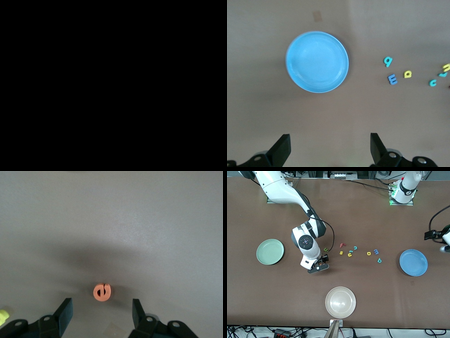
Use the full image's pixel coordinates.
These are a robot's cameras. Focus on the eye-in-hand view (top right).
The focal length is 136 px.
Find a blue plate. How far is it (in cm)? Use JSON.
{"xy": [317, 62], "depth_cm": 45.0}
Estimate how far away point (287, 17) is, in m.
0.404
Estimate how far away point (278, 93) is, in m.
0.485
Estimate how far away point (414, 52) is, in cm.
45.6
